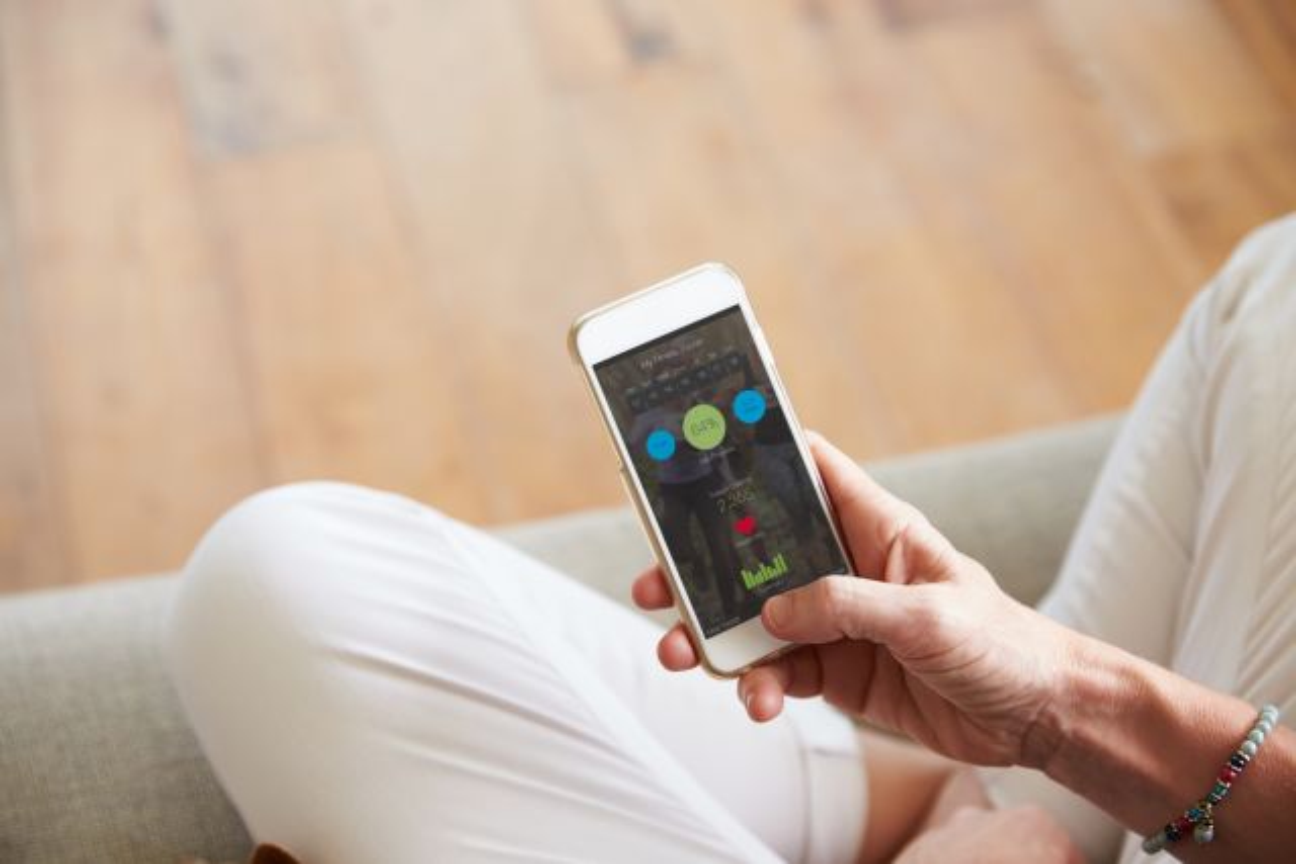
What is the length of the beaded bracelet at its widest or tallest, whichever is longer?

It's about 2.4 inches long.

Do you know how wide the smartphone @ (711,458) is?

2.5 inches or so.

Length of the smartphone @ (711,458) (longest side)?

5.2 inches, roughly.

